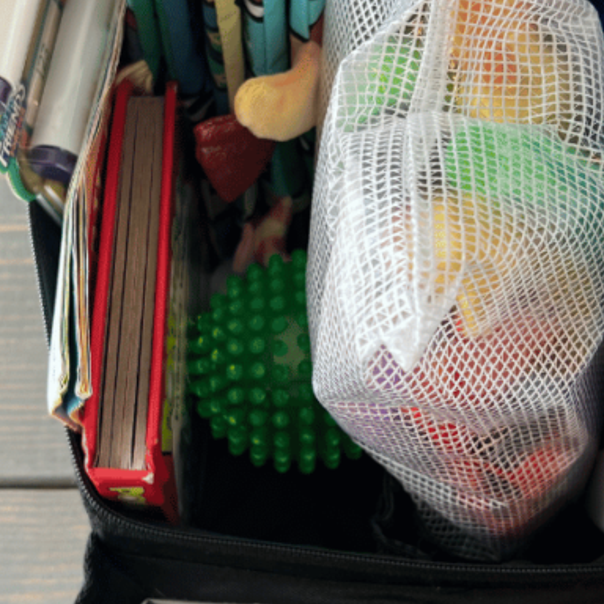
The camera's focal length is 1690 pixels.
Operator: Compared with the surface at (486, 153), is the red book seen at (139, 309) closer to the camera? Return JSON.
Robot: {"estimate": false}
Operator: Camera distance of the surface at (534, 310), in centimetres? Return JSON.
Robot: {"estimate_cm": 50.0}
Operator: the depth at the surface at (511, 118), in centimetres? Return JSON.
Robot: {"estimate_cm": 51.3}
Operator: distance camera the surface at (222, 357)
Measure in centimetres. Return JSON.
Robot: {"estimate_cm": 59.0}
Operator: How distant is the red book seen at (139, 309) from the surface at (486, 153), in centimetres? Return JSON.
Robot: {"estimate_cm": 14.3}
